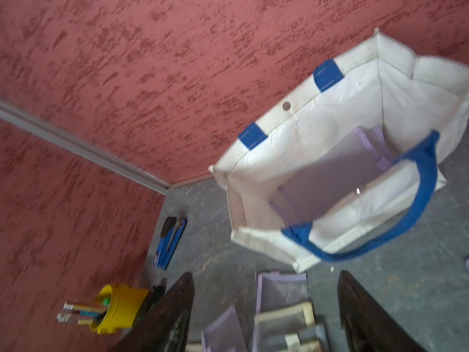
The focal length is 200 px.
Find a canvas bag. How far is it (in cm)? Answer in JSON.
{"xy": [419, 96], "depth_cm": 25.1}
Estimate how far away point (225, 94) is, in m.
0.44
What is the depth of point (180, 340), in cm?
8.5
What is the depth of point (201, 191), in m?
0.71
